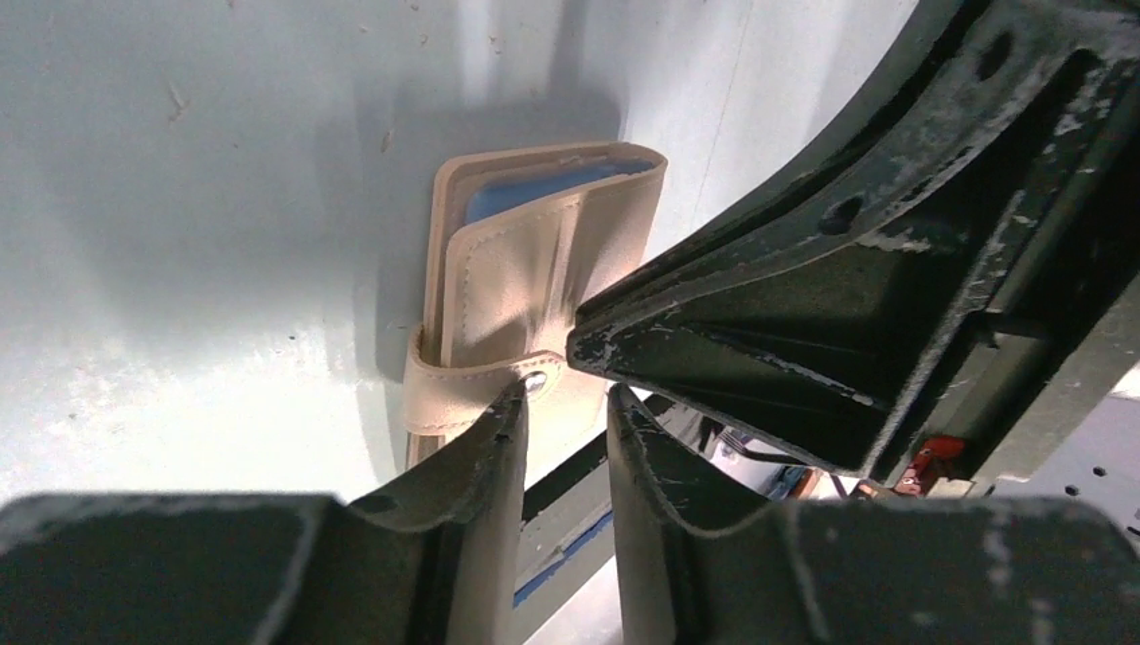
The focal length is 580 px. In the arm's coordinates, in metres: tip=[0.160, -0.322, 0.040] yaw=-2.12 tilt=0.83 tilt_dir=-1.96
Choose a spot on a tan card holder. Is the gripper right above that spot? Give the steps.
Tan card holder: at (520, 262)
Where the gripper would land: (531, 370)
Gap right in the picture: about 0.002 m
Gap up in the picture: about 0.034 m
Picture right, in the arm's axes = (cos(yaw), sin(yaw)) = (cos(-2.12), sin(-2.12)) = (-0.522, -0.853)
Picture up, in the arm's axes = (-sin(yaw), cos(yaw)) = (0.853, -0.522)
Move = gap right * picture right + gap up * picture up = 0.002 * (-0.522, -0.853) + 0.034 * (0.853, -0.522) = (0.028, -0.019) m
Target = tip + move = (0.160, -0.322) + (0.028, -0.019) = (0.188, -0.341) m
Length of the move = sqrt(0.028^2 + (-0.019)^2) = 0.034 m
Lined up (within 0.02 m)? 0.034 >= 0.02, so no
